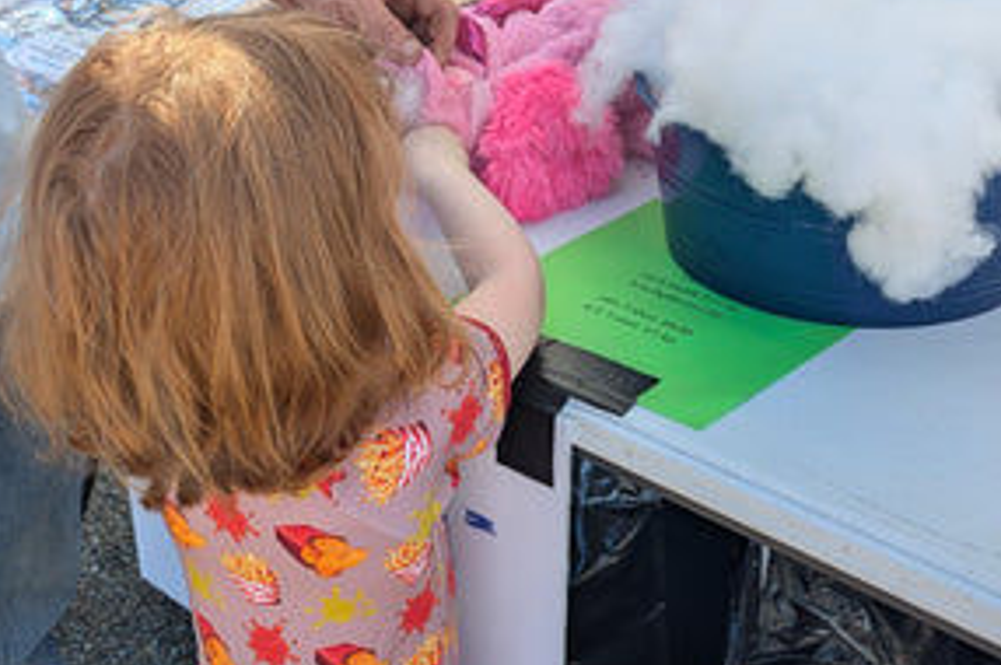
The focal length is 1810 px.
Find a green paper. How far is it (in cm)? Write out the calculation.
Position in the image: (670, 320)
Endpoints: (544, 260), (782, 376)
Size in the image = √((782 - 544)² + (376 - 260)²) = 265 px
True size ≈ 19.5 cm
Depth = focal length × true size / size in the image = 1810 × 19.5 / 265 = 133.2 cm
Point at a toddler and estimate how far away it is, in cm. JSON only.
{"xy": [299, 505], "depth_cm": 114.9}
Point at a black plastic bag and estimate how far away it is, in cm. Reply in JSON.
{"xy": [642, 593], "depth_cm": 182.9}
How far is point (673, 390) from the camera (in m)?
1.27
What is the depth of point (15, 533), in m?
1.40
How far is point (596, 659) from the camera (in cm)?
191.2
